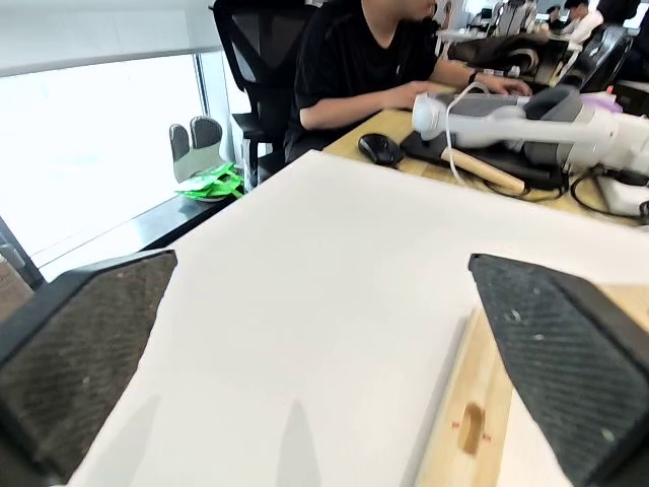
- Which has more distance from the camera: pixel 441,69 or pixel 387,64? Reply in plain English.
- Between pixel 387,64 and pixel 441,69, the greater distance from the camera belongs to pixel 441,69.
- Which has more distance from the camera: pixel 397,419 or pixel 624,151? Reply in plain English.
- Between pixel 624,151 and pixel 397,419, the greater distance from the camera belongs to pixel 624,151.
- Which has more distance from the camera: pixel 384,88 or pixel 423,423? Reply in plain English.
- Between pixel 423,423 and pixel 384,88, the greater distance from the camera belongs to pixel 384,88.
